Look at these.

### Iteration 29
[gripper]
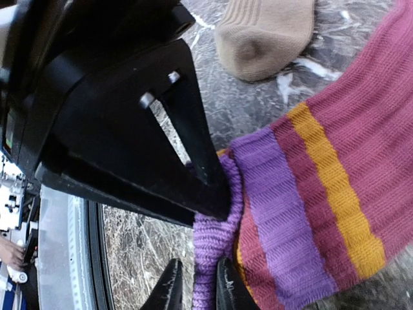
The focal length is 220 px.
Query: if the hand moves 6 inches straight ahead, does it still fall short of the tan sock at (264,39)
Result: Nope
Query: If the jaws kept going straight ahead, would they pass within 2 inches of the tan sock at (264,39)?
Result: Nope

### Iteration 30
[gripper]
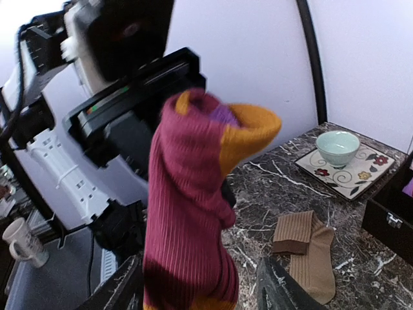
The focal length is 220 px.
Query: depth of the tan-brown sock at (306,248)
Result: The depth is 13.5 inches.

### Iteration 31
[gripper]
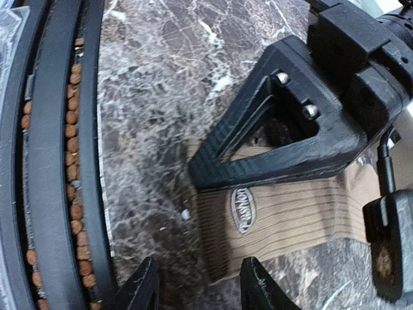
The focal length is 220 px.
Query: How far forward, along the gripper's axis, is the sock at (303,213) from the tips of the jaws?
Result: 1.9 inches forward.
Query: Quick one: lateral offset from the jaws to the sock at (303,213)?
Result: For the sock at (303,213): 2.9 inches right.
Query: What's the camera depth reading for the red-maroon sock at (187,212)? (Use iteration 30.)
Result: Estimated at 3.7 inches.
